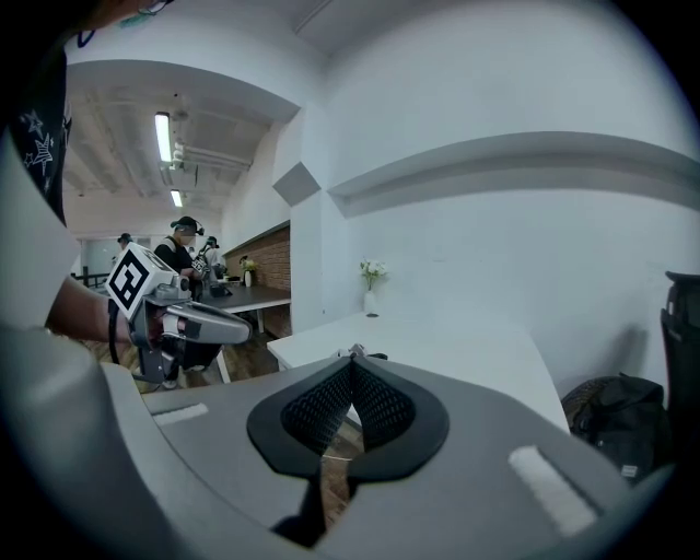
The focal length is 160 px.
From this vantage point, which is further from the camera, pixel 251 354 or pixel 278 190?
pixel 251 354

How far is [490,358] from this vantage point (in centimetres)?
36.8

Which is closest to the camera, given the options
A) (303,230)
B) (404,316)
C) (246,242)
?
(404,316)

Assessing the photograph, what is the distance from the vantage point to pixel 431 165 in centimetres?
61.5

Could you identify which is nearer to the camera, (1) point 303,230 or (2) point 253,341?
(1) point 303,230

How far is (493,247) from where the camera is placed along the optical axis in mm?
520

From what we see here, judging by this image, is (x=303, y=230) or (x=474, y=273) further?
(x=303, y=230)

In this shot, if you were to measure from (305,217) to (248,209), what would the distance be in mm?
1958

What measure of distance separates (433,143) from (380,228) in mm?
476

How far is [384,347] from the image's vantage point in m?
0.512

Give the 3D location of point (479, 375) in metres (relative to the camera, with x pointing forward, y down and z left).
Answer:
(0.310, 0.245, -0.316)

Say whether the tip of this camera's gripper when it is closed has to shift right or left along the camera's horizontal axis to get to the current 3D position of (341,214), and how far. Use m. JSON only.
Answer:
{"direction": "left", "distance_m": 0.054}

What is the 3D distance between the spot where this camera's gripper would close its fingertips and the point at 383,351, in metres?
0.432

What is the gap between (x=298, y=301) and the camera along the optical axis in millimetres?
1158

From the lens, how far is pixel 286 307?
176.8 centimetres

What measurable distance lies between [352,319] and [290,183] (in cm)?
93.7

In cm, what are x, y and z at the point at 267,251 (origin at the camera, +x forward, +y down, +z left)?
(205.5, -34.4, 112.2)

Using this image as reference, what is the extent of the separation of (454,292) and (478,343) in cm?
24.1

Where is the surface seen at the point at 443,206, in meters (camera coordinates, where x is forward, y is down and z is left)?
(0.639, -0.310, -0.405)

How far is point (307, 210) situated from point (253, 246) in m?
1.936

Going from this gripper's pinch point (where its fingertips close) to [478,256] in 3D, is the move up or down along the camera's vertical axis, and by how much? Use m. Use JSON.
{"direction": "up", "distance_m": 0.134}

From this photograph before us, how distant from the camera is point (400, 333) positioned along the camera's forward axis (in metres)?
0.620

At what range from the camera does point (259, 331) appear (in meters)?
2.296

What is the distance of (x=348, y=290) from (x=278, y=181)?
34.90 inches

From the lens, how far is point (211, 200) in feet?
13.027

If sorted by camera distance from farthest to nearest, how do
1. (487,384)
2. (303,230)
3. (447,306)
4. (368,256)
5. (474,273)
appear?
(303,230), (368,256), (447,306), (474,273), (487,384)

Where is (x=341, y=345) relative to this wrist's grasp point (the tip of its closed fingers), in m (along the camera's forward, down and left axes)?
(0.431, 0.180, 0.026)
